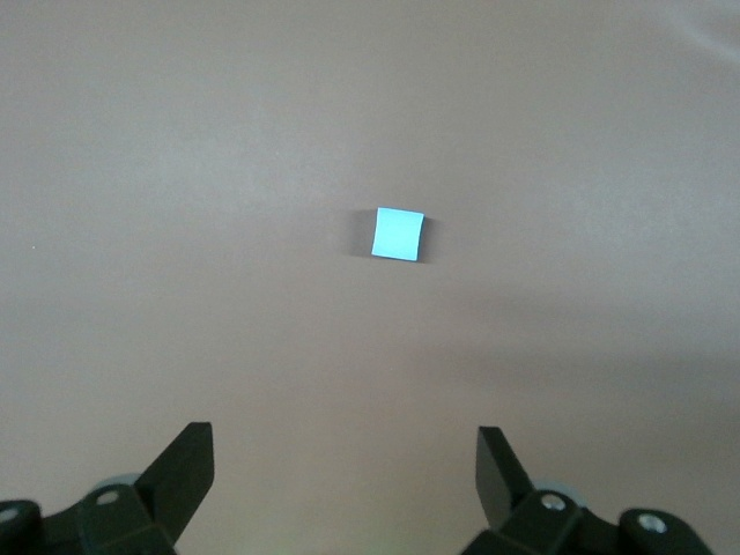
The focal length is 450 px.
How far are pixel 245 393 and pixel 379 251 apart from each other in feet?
0.984

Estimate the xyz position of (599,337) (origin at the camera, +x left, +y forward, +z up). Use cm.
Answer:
(-32.7, 64.5, -7.9)

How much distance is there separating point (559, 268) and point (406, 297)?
22.1 centimetres

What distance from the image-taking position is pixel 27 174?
2.103 ft

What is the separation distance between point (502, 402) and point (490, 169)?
33.8cm

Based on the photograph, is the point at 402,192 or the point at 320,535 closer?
the point at 402,192

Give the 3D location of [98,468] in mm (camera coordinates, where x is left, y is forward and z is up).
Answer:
(425, 687, -288)

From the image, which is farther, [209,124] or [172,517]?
[209,124]

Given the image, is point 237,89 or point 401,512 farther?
point 401,512

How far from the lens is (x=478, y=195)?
0.629 m

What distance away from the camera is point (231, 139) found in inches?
24.77

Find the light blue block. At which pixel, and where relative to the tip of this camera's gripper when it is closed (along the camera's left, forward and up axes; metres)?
(399, 235), offset (-0.044, 0.414, 0.123)

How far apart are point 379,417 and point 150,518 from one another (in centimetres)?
60.0

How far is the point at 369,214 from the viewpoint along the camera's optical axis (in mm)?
636

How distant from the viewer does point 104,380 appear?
0.672m

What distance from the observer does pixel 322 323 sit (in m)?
0.654

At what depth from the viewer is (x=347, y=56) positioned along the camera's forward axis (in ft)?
2.011

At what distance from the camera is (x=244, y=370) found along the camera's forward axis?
2.181 feet
